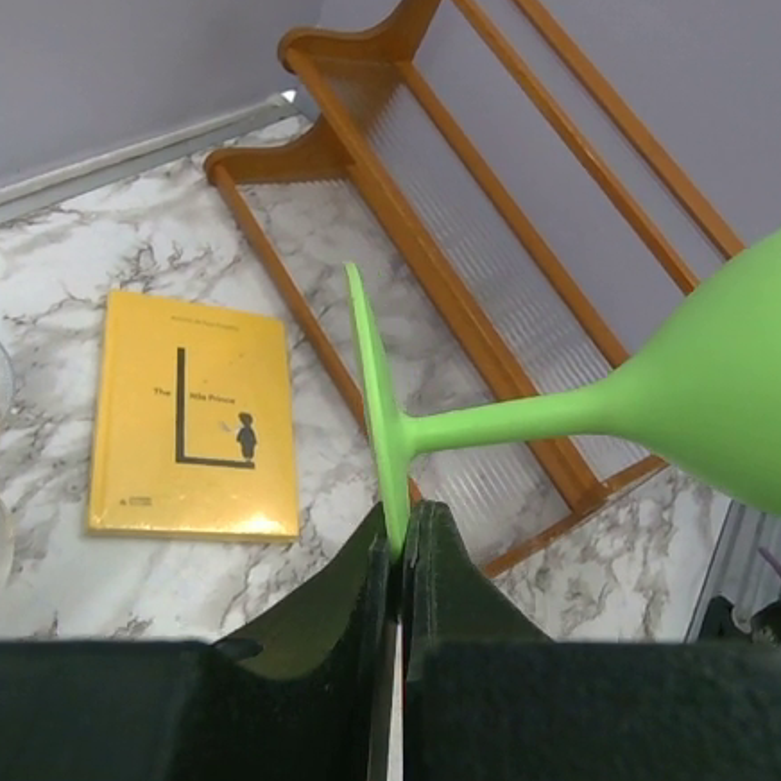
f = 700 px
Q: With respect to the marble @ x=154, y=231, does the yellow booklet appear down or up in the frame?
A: Down
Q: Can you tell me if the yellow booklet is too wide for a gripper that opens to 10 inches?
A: Nope
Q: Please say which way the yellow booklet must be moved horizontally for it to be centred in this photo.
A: Right
